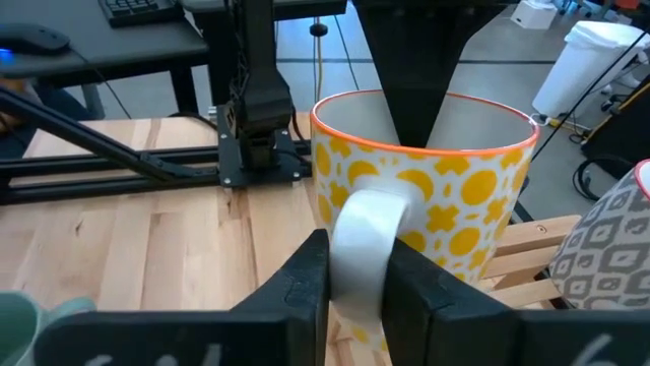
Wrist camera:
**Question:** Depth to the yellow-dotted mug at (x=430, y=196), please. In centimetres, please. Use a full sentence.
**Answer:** The range from the camera to the yellow-dotted mug at (x=430, y=196) is 10cm.

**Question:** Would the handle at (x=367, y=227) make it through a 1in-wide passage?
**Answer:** Yes.

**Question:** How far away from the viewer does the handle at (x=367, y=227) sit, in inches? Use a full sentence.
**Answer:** Along the camera's viewing axis, the handle at (x=367, y=227) is 4in out.

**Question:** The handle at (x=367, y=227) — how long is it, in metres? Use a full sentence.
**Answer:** The true length of the handle at (x=367, y=227), not its pixel size, is 0.04m.

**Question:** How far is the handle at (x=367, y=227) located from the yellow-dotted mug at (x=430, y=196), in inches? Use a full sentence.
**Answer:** The direct distance between the handle at (x=367, y=227) and the yellow-dotted mug at (x=430, y=196) works out to 1in.

